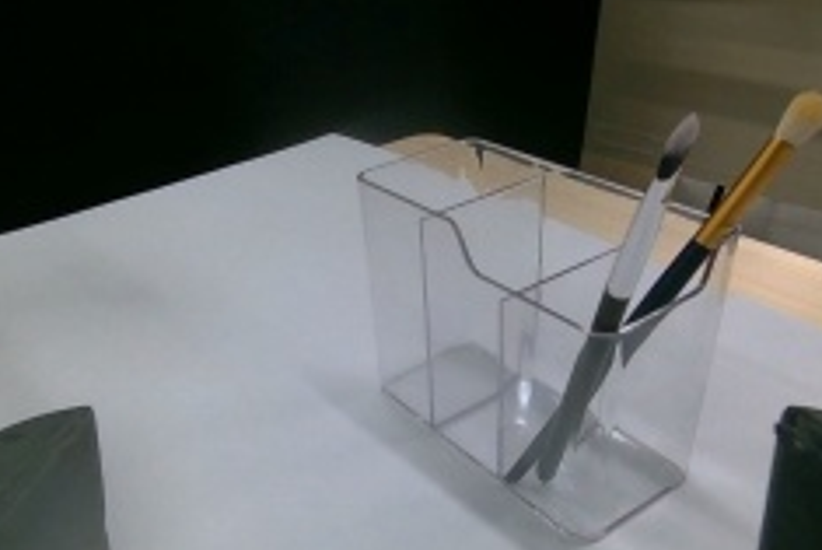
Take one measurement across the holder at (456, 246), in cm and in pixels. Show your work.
Actual span ≈ 13.0 cm
Edge pixels: (371, 285), (699, 395)
Span in the image = sqrt((699 - 371)^2 + (395 - 285)^2) = 346 px
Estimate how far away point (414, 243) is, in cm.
27.2
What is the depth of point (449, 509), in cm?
28.1
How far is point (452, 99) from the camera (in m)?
1.207
